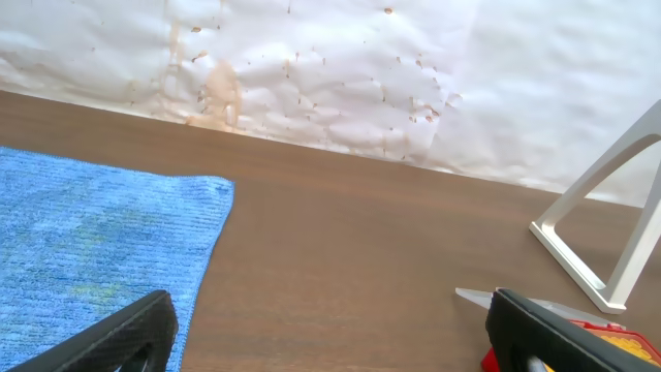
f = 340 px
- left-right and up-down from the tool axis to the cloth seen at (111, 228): 0.22m to the left; 0.11m down
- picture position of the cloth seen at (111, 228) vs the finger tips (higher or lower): higher
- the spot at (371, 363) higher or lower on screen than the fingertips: lower
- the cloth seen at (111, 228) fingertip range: 0.32m
